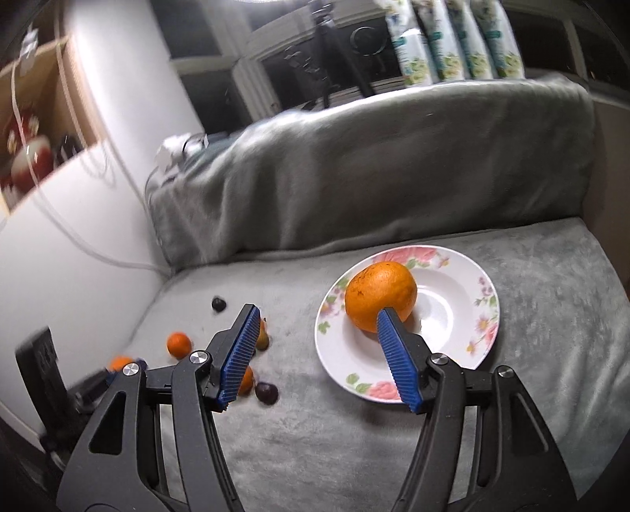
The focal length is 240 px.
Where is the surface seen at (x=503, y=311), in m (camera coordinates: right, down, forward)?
(0.186, 0.062, 0.182)

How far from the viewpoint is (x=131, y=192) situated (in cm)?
43.7

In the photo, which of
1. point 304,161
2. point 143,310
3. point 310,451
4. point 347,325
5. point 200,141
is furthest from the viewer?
point 143,310

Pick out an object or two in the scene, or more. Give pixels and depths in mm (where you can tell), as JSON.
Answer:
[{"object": "flowered plate", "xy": [486, 315], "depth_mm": 167}, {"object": "large orange", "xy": [380, 301]}]

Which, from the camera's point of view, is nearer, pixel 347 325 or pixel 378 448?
pixel 378 448

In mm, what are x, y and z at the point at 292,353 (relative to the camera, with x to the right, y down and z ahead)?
(-26, 116, 250)

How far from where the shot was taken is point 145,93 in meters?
0.43

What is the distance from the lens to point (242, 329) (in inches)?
3.76

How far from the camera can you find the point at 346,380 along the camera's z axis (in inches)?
7.01

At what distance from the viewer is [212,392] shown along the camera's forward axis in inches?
2.41

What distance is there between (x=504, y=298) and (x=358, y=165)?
227mm

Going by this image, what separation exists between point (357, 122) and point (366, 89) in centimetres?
9.5

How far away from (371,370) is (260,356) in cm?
13.6

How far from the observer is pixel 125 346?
0.36m

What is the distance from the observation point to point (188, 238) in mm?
465

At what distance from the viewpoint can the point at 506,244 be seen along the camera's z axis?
9.38 inches

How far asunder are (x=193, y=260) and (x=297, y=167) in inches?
13.28

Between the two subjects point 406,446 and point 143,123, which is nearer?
point 406,446
